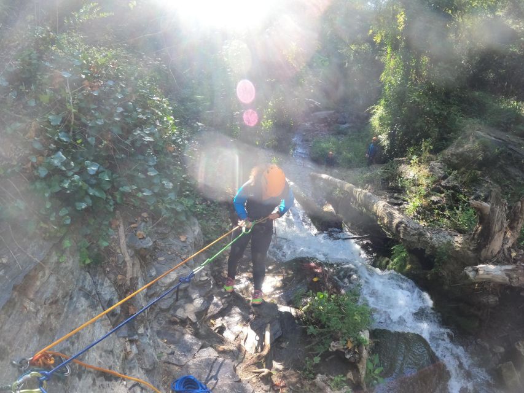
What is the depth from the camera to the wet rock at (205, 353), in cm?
386.1
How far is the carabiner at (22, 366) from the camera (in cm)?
215.2
